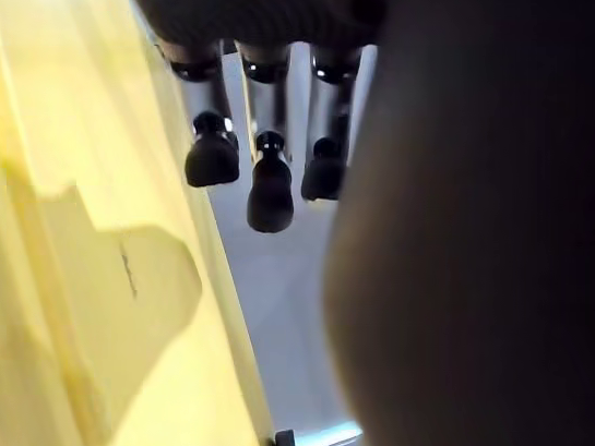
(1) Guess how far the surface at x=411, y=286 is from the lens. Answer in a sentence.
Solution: It's about 2.4 inches away.
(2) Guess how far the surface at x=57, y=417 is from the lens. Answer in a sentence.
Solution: It's about 6.5 inches away.
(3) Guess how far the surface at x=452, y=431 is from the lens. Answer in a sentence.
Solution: It's about 2.3 inches away.
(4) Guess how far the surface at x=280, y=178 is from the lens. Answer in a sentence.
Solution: It's about 5.3 inches away.
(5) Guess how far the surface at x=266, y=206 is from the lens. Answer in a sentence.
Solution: It's about 5.3 inches away.
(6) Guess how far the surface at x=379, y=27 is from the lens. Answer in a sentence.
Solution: It's about 2.6 inches away.
